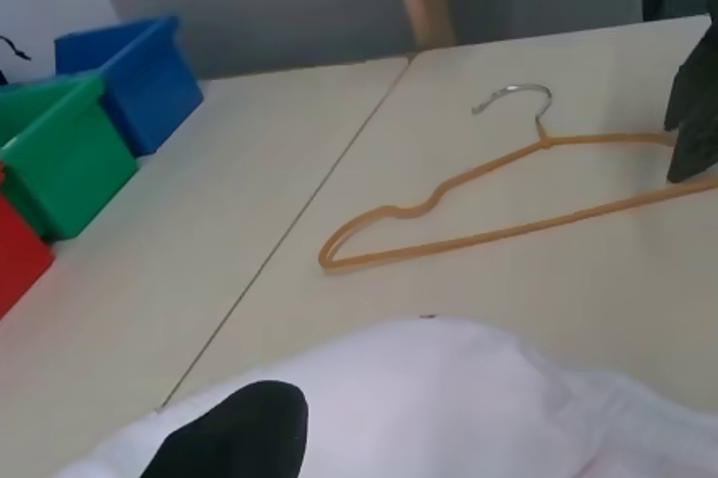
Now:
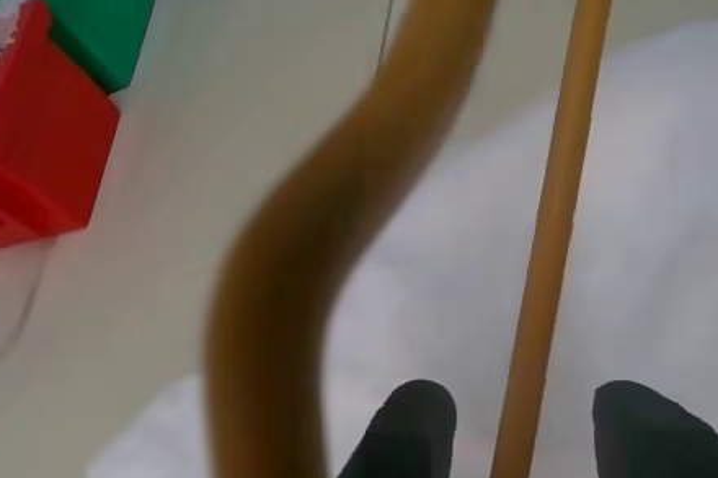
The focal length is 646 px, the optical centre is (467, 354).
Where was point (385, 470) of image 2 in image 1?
on the gripper
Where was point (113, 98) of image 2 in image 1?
[54, 246]
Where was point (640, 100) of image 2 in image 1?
[373, 380]
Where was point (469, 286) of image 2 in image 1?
out of view
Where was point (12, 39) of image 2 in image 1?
out of view
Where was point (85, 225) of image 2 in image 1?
out of view
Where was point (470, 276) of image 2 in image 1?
out of view
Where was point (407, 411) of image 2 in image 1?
on the gripper
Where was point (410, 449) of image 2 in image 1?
on the gripper
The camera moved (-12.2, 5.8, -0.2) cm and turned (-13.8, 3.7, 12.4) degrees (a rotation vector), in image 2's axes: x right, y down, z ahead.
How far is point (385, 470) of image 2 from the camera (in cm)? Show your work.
In image 1: it moves with the camera, so can't triangulate
Depth: about 7.7 cm
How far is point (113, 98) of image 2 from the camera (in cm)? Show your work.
In image 1: (54, 246)
Lens distortion: small
Without the rotation = (54, 246) rotated by (13.8, -3.7, -12.4) degrees = (-66, 177)
Disparity in x = -66 - 113 = -179 px
Pixels from centre = -66 - 467 = -533 px
Depth = (focal length * move right - pixels from centre * move ahead) / disparity = (646 * (-12.2) - (-533) * (-0.2)) / (-179) = (-7881.2 - 106.6) / (-179) = -7987.8 / (-179) = 44.6 cm
